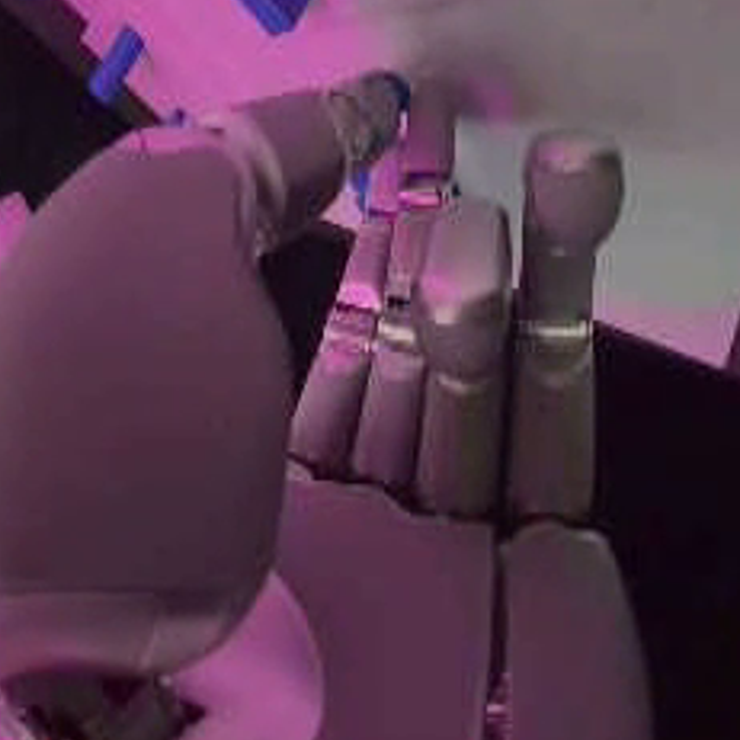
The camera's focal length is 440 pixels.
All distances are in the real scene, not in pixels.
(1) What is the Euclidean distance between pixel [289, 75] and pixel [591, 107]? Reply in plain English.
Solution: Around 0.116m.
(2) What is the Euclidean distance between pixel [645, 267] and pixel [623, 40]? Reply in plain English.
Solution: Around 0.087m.
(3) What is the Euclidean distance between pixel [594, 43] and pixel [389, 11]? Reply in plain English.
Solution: Around 0.053m.
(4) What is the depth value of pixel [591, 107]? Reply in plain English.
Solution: 0.098m.
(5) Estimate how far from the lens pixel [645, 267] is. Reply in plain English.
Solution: About 0.146m.
